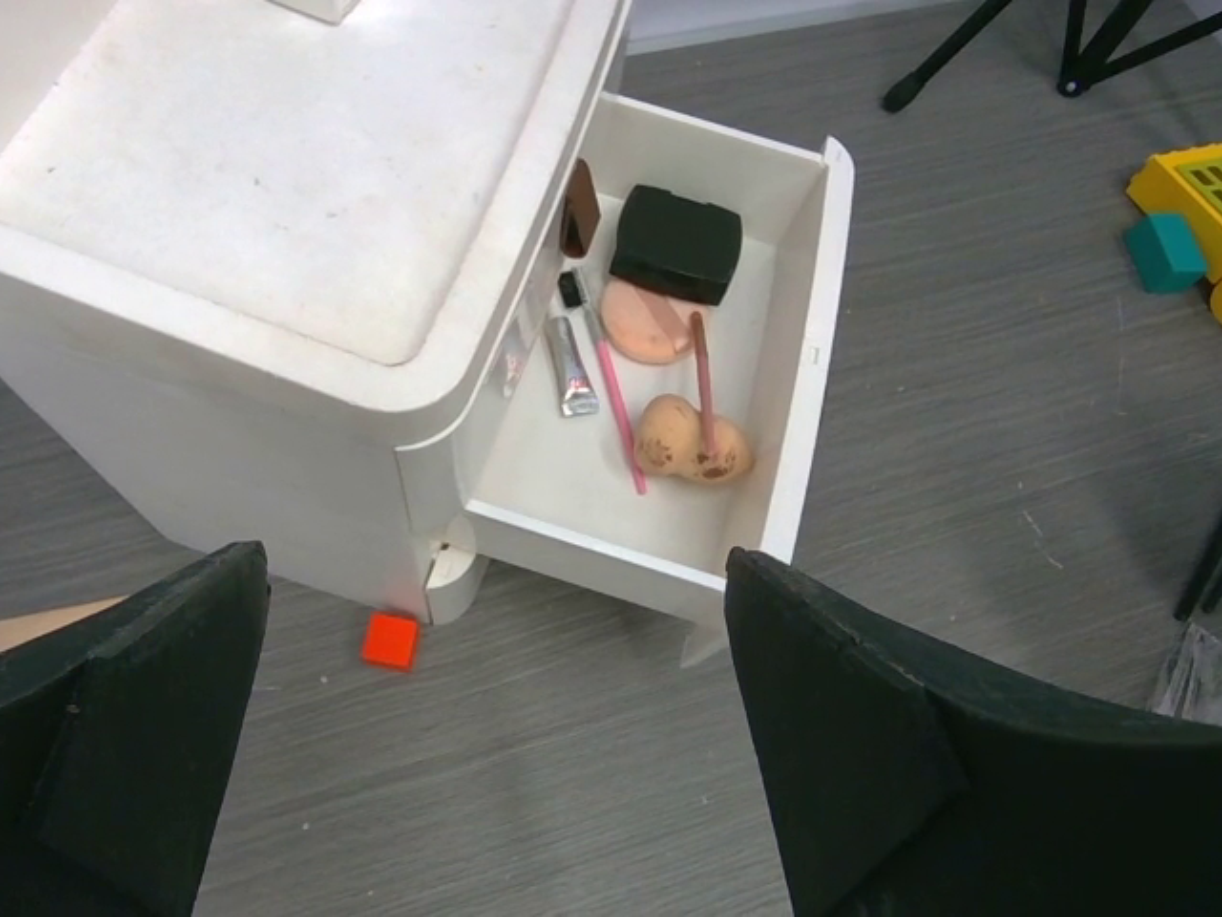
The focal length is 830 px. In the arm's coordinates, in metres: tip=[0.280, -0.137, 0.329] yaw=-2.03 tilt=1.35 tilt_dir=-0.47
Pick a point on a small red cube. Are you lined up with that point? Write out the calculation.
Small red cube: at (392, 631)
Going straight down, the gripper lands at: (474, 773)
Error right in the image ≈ -0.044 m
Error up in the image ≈ 0.067 m
Image right, in the arm's axes = (cos(yaw), sin(yaw)) = (cos(-2.03), sin(-2.03)) = (-0.443, -0.896)
Image up, in the arm's axes = (-sin(yaw), cos(yaw)) = (0.896, -0.443)
Move = error right · image right + error up · image up = -0.044 · (-0.443, -0.896) + 0.067 · (0.896, -0.443) = (0.080, 0.010) m
Target = tip + move = (0.280, -0.137) + (0.080, 0.010) = (0.360, -0.127) m
Distance to move = √(0.080² + 0.010²) = 0.081 m
Lined up (within 0.02 m)? 0.081 ≥ 0.02, so no
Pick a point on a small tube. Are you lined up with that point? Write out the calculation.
Small tube: at (577, 400)
Going straight down, the gripper lands at: (474, 773)
Error right in the image ≈ 0.047 m
Error up in the image ≈ 0.168 m
Image right, in the arm's axes = (cos(yaw), sin(yaw)) = (cos(-2.03), sin(-2.03)) = (-0.443, -0.896)
Image up, in the arm's axes = (-sin(yaw), cos(yaw)) = (0.896, -0.443)
Move = error right · image right + error up · image up = 0.047 · (-0.443, -0.896) + 0.168 · (0.896, -0.443) = (0.130, -0.117) m
Target = tip + move = (0.280, -0.137) + (0.130, -0.117) = (0.410, -0.254) m
Distance to move = √(0.130² + (-0.117)²) = 0.175 m
Lined up (within 0.02 m)? 0.175 ≥ 0.02, so no
